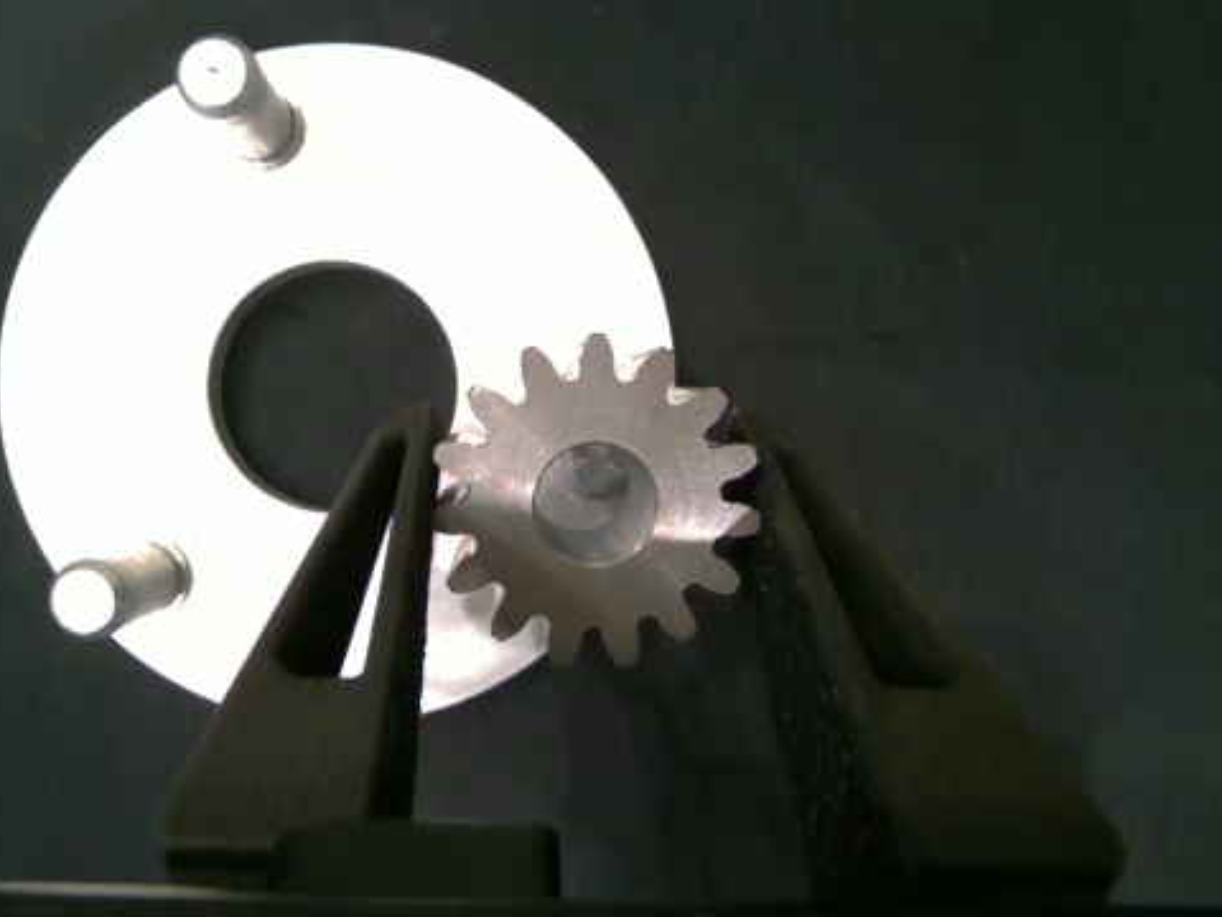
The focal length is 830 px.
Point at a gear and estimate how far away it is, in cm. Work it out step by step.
Position in the image: (594, 513)
Edge pixels: (596, 337), (596, 627)
Apparent size = 627 − 337 = 290 px
Actual size ≈ 3.7 cm
Distance from the camera = focal length × actual size ÷ apparent size = 830 × 3.7 ÷ 290 = 10.6 cm
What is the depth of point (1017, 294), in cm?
17.5
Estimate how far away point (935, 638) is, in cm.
8.2
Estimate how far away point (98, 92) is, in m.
0.175
